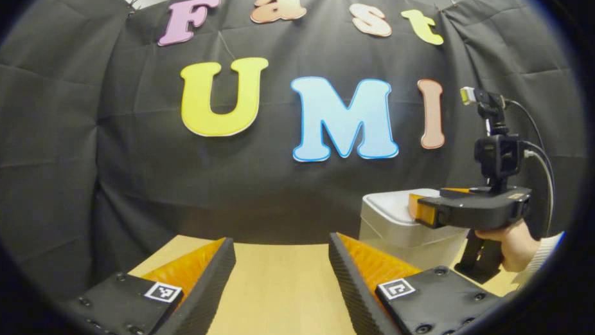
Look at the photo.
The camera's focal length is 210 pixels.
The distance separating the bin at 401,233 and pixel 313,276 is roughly 38.7 cm.
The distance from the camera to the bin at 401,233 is 30.3 cm.
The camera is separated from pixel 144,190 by 68.4 cm.
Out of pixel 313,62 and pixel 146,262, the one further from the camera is pixel 313,62.
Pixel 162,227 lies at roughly 72.0 cm from the camera.
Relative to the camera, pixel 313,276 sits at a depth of 56.5 cm.
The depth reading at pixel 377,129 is 74.0 cm.
